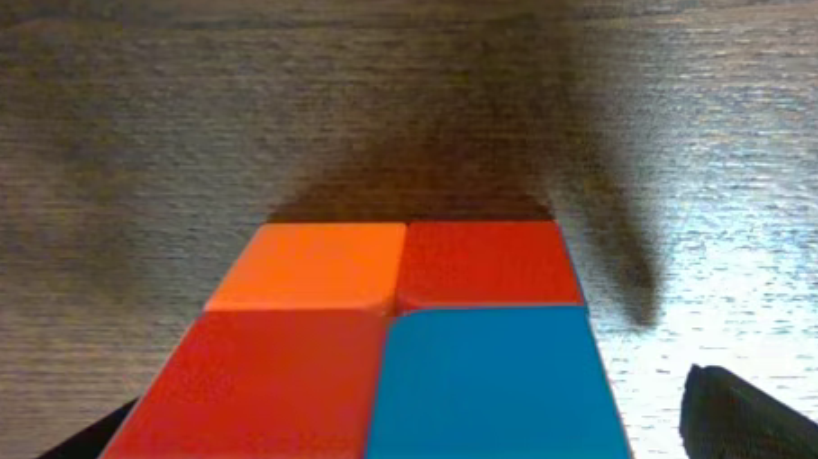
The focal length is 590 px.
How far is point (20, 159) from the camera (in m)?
0.095
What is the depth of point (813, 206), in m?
0.096
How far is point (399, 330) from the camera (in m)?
0.072
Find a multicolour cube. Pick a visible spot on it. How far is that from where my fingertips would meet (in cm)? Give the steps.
Where the fingertips would meet: at (462, 392), depth ~ 9.5 cm
Multicolour cube: at (382, 377), depth ~ 6.4 cm
Ahead = object depth - fingertip depth = 6.4 - 9.5 = -3.1 cm
Right of the fingertips ~ -0.9 cm
Down from the fingertips ~ -1.3 cm
Straight-line distance = sqrt(ahead**2 + right**2 + down**2) = sqrt((-3.1)**2 + (-0.9)**2 + (-1.3)**2) = 3.5 cm
